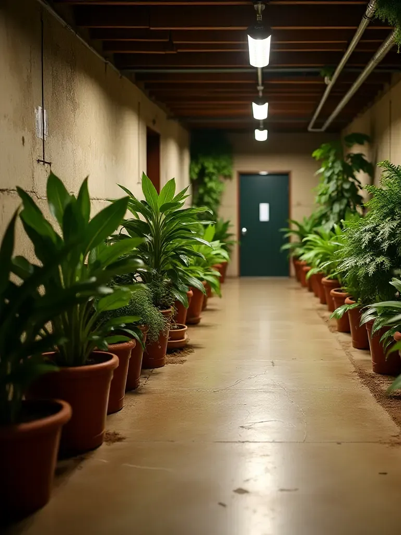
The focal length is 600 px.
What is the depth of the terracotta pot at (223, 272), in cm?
1058.6
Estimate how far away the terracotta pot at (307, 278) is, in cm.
928.9
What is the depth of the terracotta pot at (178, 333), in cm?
495.3
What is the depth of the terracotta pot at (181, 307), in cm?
560.5
